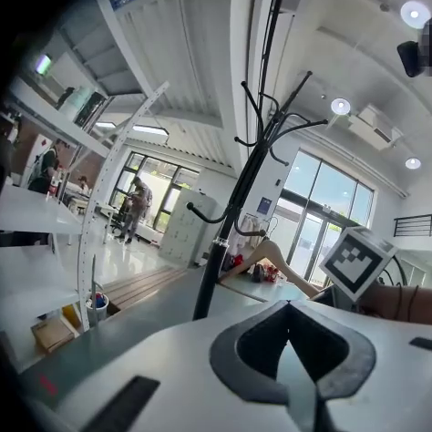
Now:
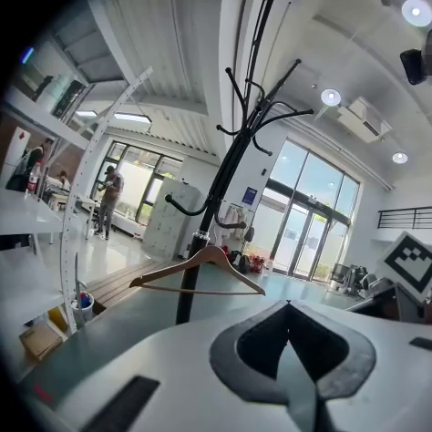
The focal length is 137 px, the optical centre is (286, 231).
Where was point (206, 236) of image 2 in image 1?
[225, 243]
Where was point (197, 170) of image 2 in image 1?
[213, 181]
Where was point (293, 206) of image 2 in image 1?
[307, 215]
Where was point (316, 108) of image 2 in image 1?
[328, 117]
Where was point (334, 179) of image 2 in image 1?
[347, 187]
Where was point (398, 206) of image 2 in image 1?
[414, 213]
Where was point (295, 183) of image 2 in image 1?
[309, 193]
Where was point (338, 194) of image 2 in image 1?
[352, 203]
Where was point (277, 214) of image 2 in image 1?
[291, 224]
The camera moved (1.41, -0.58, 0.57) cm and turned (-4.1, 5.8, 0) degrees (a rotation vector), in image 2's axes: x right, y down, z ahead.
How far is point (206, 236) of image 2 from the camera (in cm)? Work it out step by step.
In image 1: (225, 243)
Lens distortion: too large to triangulate
Estimated depth: about 40.7 cm
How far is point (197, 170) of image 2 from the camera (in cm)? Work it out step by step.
In image 1: (213, 181)
Lens distortion: too large to triangulate
Estimated depth: about 335.2 cm
